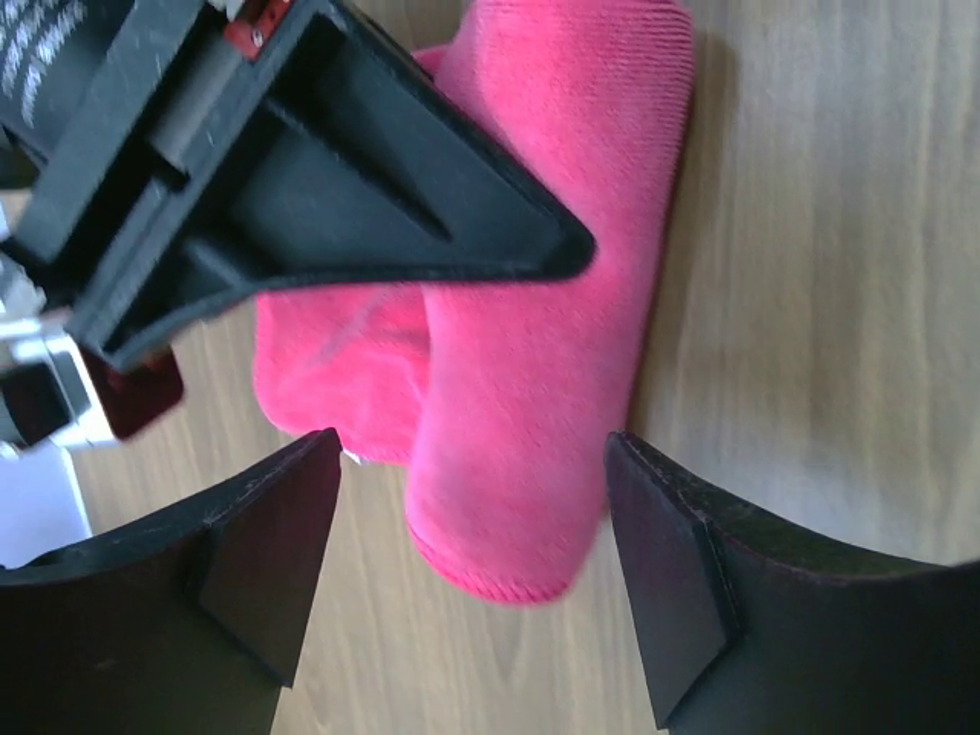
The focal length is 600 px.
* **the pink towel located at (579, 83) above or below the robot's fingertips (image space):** Above.
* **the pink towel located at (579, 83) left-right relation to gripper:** Right.
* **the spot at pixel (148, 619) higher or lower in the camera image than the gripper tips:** Lower.
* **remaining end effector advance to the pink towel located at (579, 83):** 5.8 cm.
